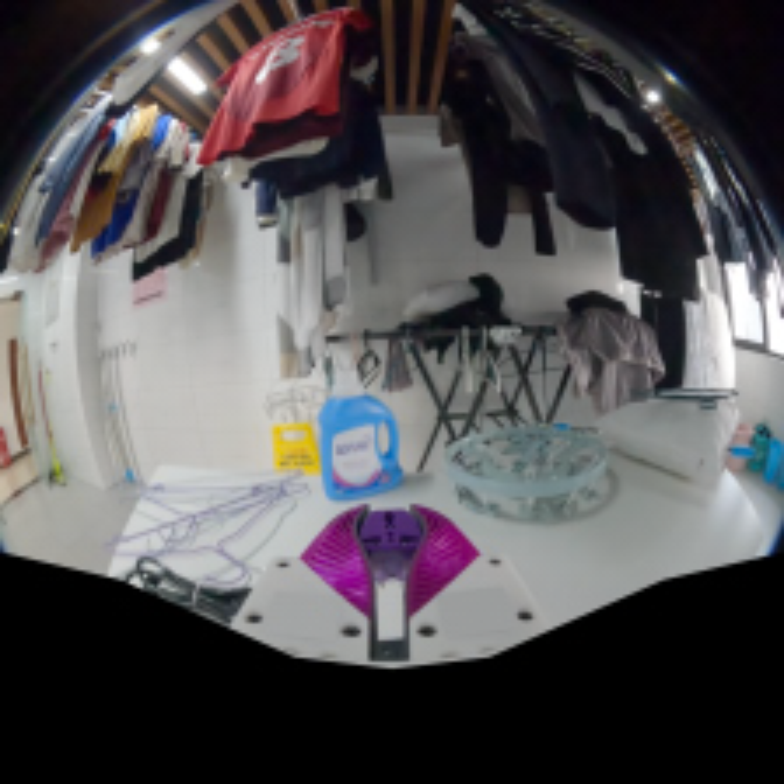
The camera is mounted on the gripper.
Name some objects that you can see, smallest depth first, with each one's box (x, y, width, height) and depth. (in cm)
1. blue detergent bottle: [318, 368, 84, 132]; 53.2 cm
2. gray shirt: [556, 308, 109, 108]; 97.6 cm
3. yellow bag: [273, 424, 49, 52]; 147.5 cm
4. black folding drying rack: [360, 326, 210, 146]; 162.9 cm

